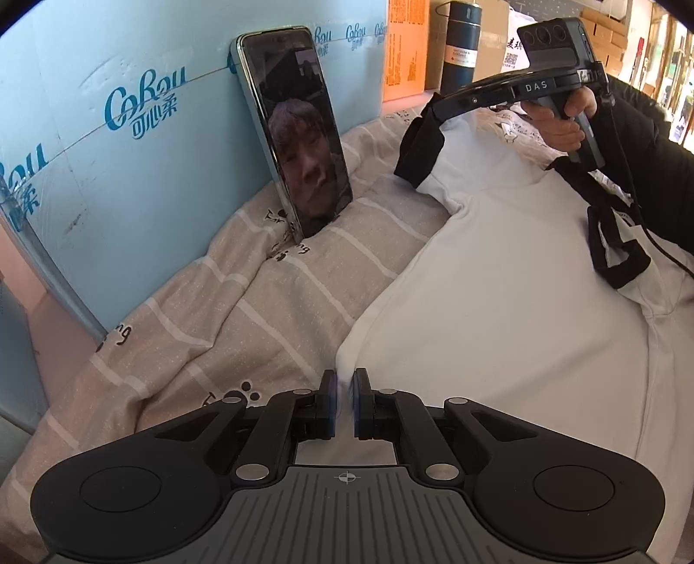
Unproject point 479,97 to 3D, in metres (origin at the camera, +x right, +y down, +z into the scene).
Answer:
(0.109, -0.168, 0.217)

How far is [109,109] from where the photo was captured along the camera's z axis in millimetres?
97

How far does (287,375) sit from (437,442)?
108 millimetres

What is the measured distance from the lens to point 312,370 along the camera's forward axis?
0.546 ft

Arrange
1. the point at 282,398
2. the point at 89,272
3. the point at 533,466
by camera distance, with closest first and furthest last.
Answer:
the point at 533,466 → the point at 282,398 → the point at 89,272

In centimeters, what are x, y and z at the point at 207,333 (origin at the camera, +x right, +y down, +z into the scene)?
(-7.6, 1.9, 16.3)

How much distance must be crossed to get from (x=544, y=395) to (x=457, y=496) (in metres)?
0.13

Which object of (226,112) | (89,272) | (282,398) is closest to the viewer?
(282,398)

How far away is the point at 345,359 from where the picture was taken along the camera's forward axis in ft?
0.51

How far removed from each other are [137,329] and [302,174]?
0.485ft

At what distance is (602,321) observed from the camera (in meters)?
0.18

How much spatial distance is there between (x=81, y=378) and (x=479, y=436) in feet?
0.59

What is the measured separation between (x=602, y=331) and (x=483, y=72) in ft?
2.64

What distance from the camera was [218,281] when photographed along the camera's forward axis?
18.4 cm

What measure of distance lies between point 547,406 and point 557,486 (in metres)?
0.12

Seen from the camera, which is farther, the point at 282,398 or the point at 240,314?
the point at 240,314

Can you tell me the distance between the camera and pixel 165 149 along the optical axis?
139 millimetres

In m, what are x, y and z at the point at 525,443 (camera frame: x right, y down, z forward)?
(0.042, 0.035, 0.064)

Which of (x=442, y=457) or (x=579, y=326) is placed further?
(x=579, y=326)

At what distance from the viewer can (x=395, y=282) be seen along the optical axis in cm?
20.2

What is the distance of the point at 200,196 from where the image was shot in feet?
0.58

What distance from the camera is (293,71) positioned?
0.18 m

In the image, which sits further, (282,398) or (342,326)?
(342,326)
